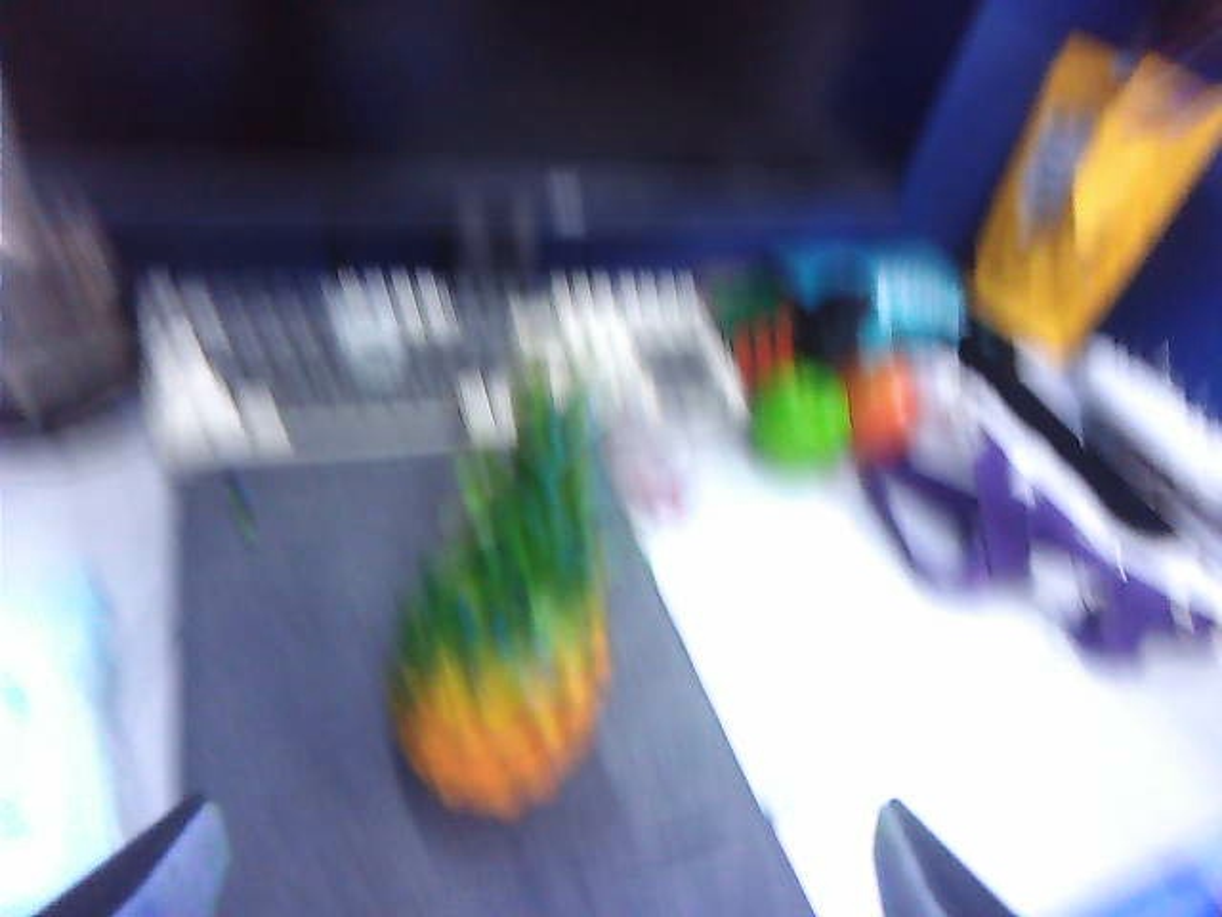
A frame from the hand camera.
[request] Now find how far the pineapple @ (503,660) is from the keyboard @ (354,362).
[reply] 330 millimeters.
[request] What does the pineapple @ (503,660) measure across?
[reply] 85 millimeters.
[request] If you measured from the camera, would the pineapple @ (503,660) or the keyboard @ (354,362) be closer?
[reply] The pineapple.
